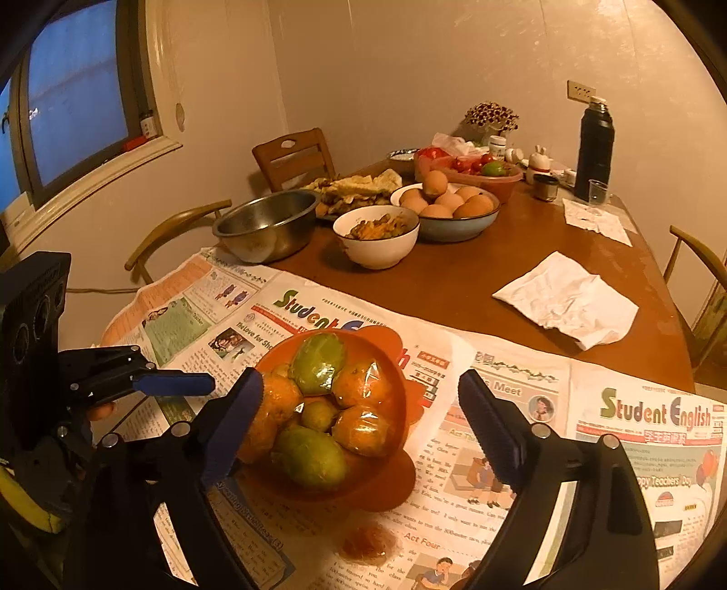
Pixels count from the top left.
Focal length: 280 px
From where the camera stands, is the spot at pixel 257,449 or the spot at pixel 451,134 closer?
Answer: the spot at pixel 257,449
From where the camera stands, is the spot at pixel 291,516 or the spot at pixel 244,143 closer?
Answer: the spot at pixel 291,516
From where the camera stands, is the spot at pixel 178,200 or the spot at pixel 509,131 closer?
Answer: the spot at pixel 509,131
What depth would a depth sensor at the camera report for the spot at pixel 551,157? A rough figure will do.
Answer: approx. 30 in
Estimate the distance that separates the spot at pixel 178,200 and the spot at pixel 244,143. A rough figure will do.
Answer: approx. 16 in
